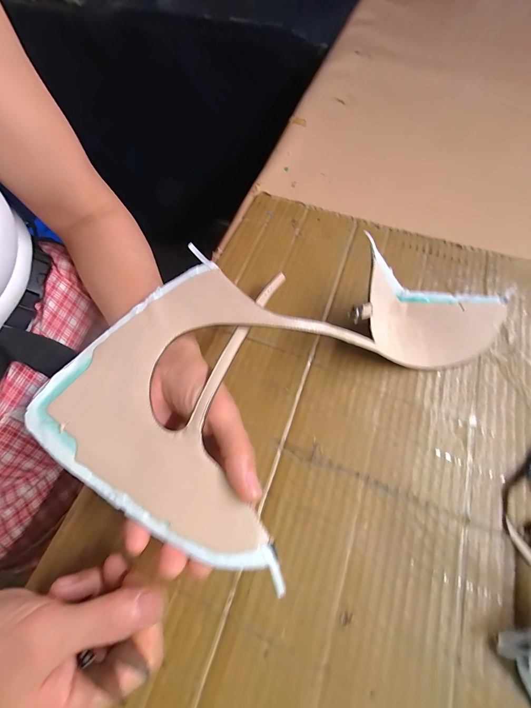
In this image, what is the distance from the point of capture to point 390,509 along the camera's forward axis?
23.8 cm

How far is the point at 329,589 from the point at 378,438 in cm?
11.5

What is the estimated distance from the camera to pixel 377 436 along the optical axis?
0.850 feet

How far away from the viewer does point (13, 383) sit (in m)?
0.264

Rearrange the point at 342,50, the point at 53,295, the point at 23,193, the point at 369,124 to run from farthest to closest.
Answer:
the point at 342,50, the point at 369,124, the point at 53,295, the point at 23,193

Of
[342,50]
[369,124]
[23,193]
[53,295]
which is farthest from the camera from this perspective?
[342,50]

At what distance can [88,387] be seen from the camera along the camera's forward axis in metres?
0.223

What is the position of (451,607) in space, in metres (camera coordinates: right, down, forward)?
(0.128, 0.175, 0.213)

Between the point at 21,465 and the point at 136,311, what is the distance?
0.608ft

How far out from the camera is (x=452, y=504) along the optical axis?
23.8cm

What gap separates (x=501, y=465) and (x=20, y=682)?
0.330 m

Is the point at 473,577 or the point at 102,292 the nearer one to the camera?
the point at 473,577

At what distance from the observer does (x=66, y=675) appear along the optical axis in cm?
15.1

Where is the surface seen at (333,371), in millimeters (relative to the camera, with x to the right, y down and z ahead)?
(64, 16, 289)

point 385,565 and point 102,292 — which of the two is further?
point 102,292

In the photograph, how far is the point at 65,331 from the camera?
0.959 ft

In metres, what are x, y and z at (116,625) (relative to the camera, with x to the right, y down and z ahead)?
(-0.077, 0.140, 0.159)

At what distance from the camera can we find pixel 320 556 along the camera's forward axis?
226mm

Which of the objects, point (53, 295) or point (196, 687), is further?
point (53, 295)

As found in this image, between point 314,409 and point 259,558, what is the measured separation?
0.128 metres

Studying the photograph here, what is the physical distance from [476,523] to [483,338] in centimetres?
16.2

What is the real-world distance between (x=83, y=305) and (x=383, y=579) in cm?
35.2

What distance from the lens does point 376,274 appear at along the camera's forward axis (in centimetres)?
25.4
